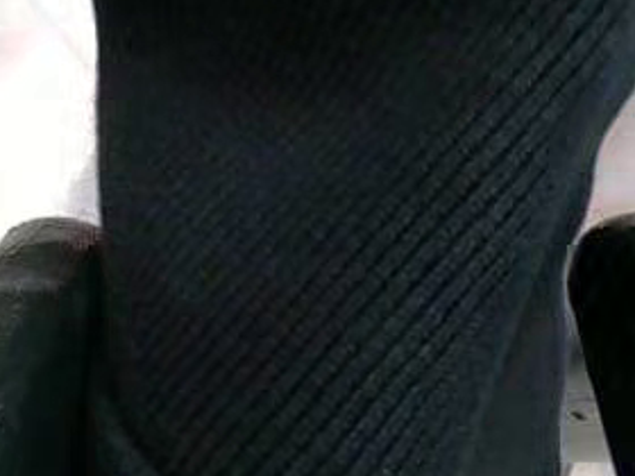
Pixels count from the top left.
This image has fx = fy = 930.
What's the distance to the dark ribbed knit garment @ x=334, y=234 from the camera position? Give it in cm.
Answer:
About 6.8cm from the camera.
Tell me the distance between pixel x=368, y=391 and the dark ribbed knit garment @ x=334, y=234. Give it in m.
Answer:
They're about 0.012m apart.
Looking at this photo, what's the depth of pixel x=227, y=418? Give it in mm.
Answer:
69mm from the camera.
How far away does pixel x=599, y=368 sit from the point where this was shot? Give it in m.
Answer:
Pixel x=599, y=368 sits about 0.091m away.
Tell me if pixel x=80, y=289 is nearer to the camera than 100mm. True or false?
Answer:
true
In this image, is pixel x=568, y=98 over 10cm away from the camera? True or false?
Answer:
false
